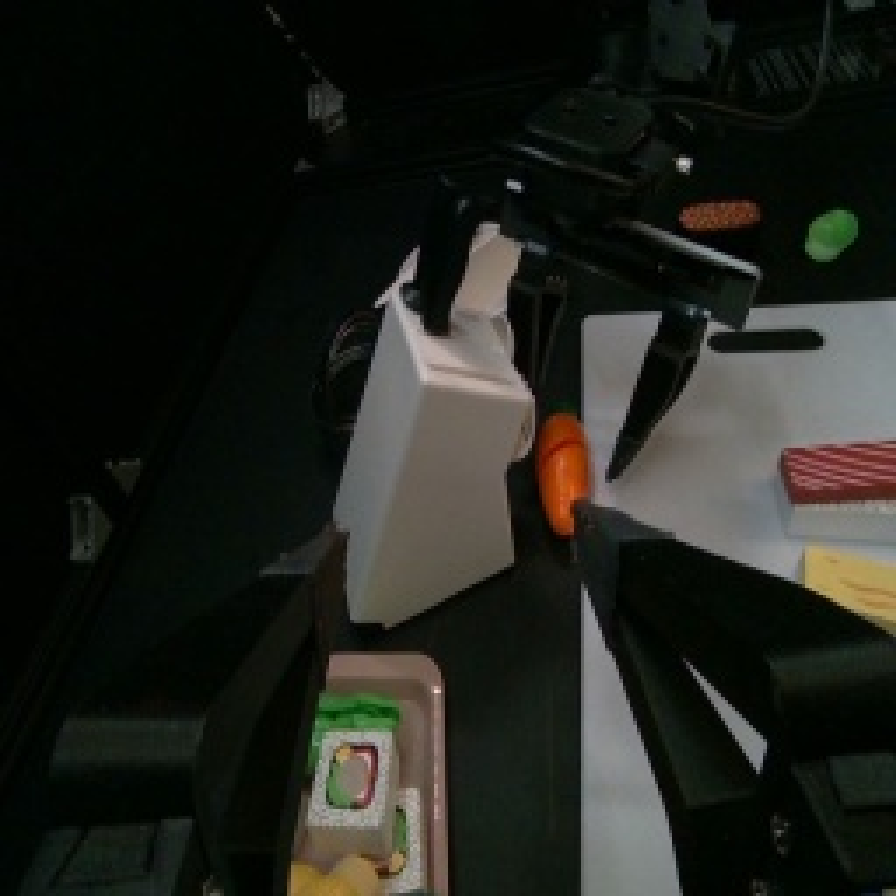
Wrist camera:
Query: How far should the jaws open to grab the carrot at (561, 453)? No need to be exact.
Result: 3 cm
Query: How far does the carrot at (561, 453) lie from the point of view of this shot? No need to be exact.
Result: 36 cm
